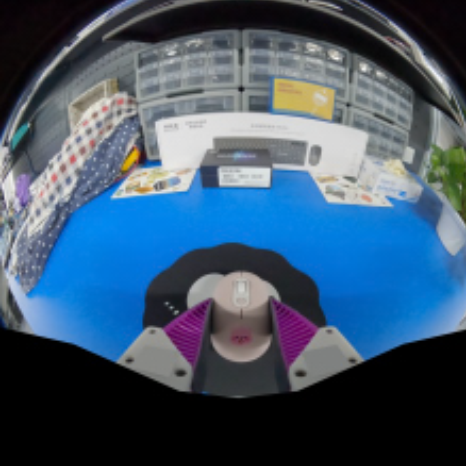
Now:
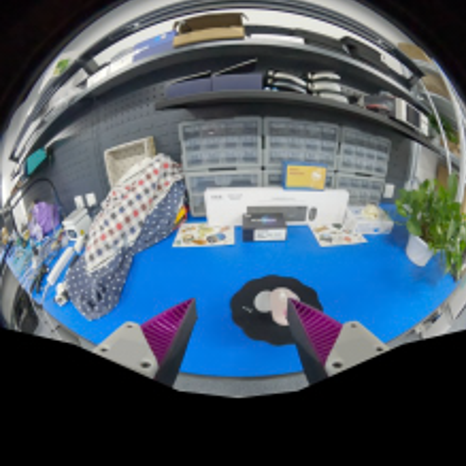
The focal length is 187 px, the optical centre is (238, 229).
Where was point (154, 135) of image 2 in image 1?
[118, 76]
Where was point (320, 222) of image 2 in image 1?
[325, 169]
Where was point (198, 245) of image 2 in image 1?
[142, 194]
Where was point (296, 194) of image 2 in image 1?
[290, 122]
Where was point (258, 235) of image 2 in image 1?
[225, 176]
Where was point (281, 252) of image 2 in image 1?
[263, 204]
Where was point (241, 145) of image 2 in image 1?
[210, 62]
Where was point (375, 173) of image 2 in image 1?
[398, 121]
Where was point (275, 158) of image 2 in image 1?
[259, 75]
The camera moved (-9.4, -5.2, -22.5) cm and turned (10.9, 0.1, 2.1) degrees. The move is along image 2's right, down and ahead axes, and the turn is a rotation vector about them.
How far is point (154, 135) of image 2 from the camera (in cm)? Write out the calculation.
Match in image 1: (118, 76)
Lens distortion: too large to triangulate
Depth ≈ 71.7 cm
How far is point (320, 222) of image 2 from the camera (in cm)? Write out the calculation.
Match in image 1: (325, 169)
Lens distortion: too large to triangulate
Depth ≈ 68.4 cm
